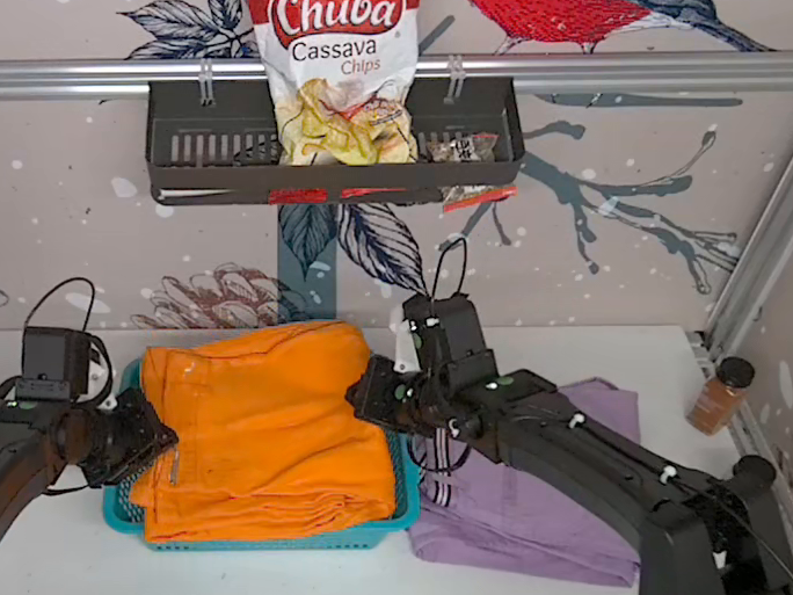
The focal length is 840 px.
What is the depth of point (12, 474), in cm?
63.1
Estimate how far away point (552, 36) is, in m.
0.96
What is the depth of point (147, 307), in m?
1.25
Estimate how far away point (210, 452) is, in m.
0.93
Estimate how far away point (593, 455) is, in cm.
63.8
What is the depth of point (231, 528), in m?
0.91
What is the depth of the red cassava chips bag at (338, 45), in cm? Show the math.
Physical size ≈ 15.9 cm
Endpoints: (259, 45), (417, 45)
Size in the image = 417 - 259 = 158 px
Distance from the camera = focal length × physical size / size in the image = 840 × 15.9 / 158 = 84.5 cm
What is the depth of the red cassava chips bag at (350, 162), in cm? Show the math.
Physical size ≈ 14.3 cm
Endpoints: (283, 165), (417, 160)
Size in the image = √((417 - 283)² + (165 - 160)²) = 134 px
Distance from the camera = focal length × physical size / size in the image = 840 × 14.3 / 134 = 89.6 cm
